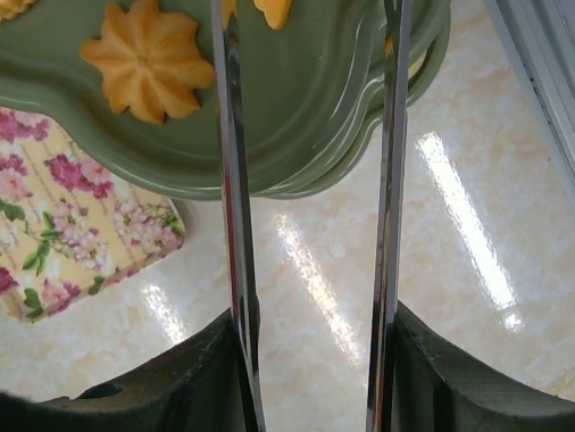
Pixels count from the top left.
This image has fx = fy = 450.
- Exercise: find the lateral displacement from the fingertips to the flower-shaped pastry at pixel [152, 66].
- left by 57 mm
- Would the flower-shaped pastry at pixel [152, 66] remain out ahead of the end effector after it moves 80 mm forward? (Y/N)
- N
